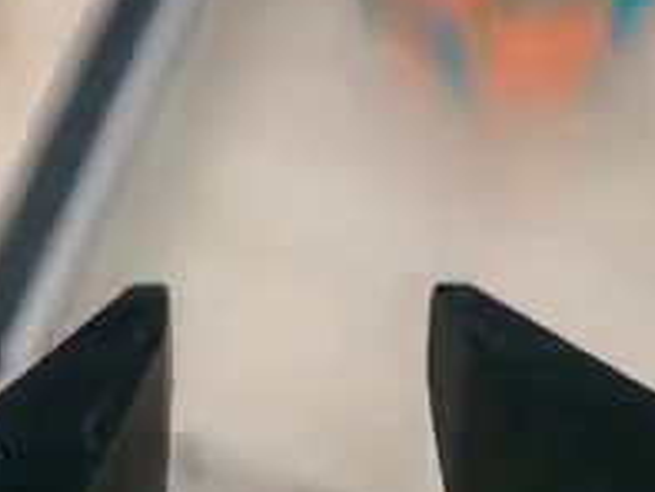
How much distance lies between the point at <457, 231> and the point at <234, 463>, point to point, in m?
0.059
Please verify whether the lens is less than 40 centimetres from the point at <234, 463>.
yes
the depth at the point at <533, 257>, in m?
0.203
